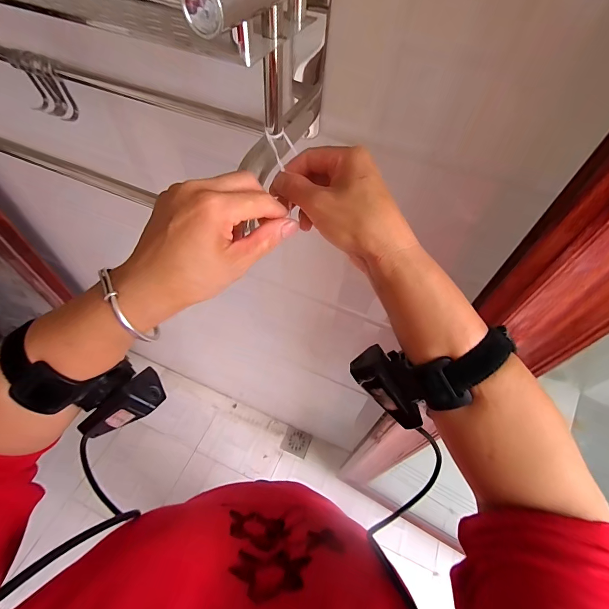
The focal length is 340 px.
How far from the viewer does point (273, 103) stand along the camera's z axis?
0.273 metres

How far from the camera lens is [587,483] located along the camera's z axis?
0.212m

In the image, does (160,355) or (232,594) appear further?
(160,355)

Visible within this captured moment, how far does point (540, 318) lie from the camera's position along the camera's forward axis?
0.911ft

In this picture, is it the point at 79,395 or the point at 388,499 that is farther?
the point at 388,499

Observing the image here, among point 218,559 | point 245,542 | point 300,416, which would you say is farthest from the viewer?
point 300,416

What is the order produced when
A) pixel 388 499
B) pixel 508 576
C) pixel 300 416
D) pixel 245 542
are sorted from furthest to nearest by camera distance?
1. pixel 300 416
2. pixel 388 499
3. pixel 245 542
4. pixel 508 576

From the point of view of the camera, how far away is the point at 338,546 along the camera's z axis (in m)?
0.237

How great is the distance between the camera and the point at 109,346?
8.86 inches

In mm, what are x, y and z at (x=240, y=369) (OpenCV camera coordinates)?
(-283, 287, 1475)

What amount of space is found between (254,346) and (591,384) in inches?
60.66

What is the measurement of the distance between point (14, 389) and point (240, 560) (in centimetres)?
19.2

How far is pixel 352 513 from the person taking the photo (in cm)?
120.2

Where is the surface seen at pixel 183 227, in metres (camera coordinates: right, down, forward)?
(-0.074, -0.047, 0.203)

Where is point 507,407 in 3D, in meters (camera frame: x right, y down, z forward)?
(0.129, 0.065, 0.213)

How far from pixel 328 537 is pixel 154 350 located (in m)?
1.377

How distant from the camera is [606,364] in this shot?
4.745ft

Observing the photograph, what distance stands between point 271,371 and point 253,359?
95mm

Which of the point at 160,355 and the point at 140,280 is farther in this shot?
the point at 160,355

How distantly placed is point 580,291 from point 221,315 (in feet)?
4.556

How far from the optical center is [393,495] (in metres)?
1.148

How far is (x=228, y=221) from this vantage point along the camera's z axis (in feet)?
0.692

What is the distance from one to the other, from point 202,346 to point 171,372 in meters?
0.169
